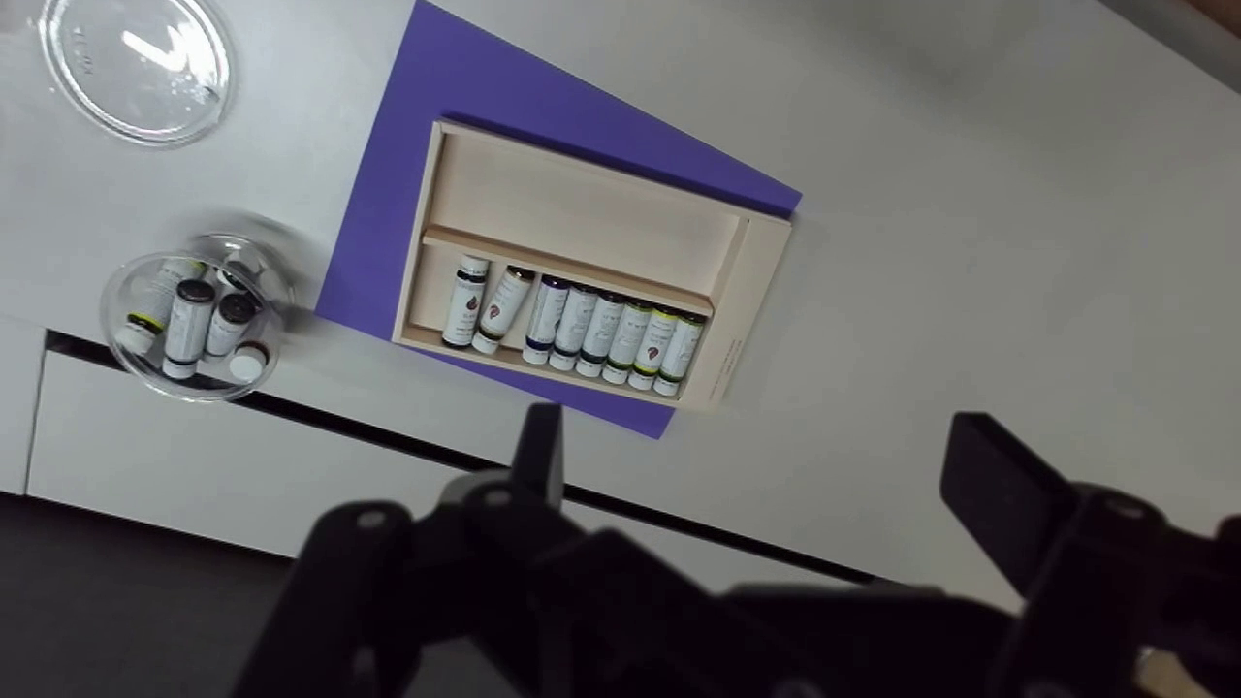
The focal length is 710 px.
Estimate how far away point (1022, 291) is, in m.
0.66
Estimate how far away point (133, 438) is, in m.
0.62
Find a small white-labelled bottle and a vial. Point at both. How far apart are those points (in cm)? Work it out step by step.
Small white-labelled bottle: at (679, 355), depth ≈ 61.6 cm
Vial: at (471, 269), depth ≈ 56.3 cm
Gap in the image plane ≈ 18.1 cm
Depth gap = 61.6 - 56.3 = 5.3 cm
Straight-line distance = √(gap in the image plane² + depth gap²) = √(18.1² + 5.3²) = 18.9 cm
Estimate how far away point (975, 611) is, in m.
0.09
